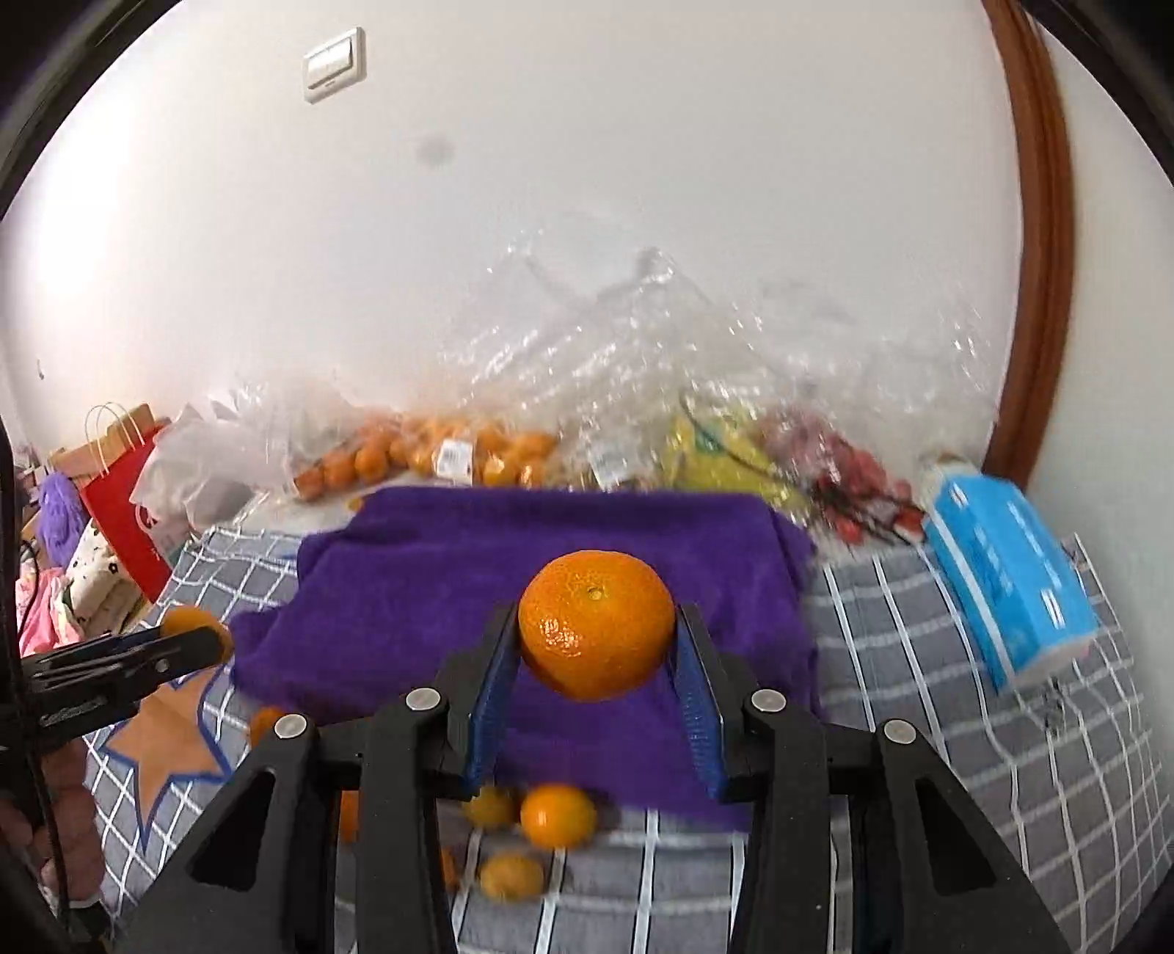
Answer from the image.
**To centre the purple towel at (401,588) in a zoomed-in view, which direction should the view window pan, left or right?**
Left

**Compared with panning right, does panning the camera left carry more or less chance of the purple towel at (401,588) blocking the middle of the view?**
More

